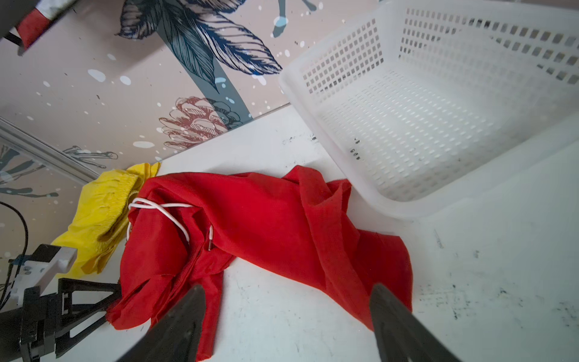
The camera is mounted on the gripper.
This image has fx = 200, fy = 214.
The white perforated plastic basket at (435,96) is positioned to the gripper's right.
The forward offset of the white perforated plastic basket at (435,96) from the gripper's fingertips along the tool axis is 0.298 m.
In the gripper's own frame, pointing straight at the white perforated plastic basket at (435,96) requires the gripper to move up.
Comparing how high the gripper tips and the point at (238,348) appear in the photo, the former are higher.
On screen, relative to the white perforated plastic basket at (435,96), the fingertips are lower.
